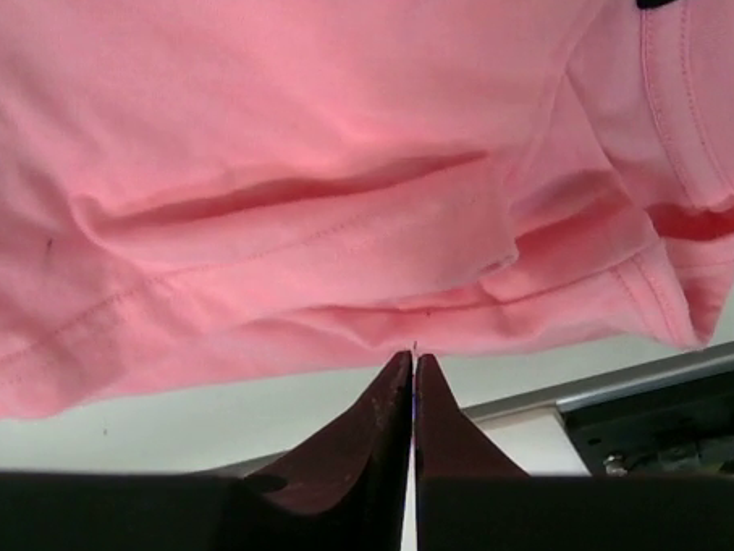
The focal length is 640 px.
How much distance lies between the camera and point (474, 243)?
16.6 cm

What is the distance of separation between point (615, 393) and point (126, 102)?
0.693 feet

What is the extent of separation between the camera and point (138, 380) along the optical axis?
0.749ft

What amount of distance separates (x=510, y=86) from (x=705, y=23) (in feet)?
0.154

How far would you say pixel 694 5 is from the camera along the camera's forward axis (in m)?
0.136

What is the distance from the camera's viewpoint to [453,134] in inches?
6.45

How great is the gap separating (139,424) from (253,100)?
0.182 m

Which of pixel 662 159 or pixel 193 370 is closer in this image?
pixel 662 159

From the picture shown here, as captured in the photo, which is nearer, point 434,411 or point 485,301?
point 434,411

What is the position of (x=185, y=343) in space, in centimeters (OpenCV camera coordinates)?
(-5.8, 2.2, 21.1)

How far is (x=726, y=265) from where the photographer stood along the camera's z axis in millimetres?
182

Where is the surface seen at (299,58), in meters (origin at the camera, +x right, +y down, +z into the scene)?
(-0.016, -0.051, 0.152)

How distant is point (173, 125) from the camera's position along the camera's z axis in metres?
0.166

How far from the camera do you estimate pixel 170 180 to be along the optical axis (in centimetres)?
17.7

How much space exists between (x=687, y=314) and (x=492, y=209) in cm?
6.7

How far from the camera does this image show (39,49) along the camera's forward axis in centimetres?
15.2

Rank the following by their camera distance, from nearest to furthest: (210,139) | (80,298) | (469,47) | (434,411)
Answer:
1. (434,411)
2. (469,47)
3. (210,139)
4. (80,298)

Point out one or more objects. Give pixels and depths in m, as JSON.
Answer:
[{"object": "shirt", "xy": [232, 96], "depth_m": 0.160}]
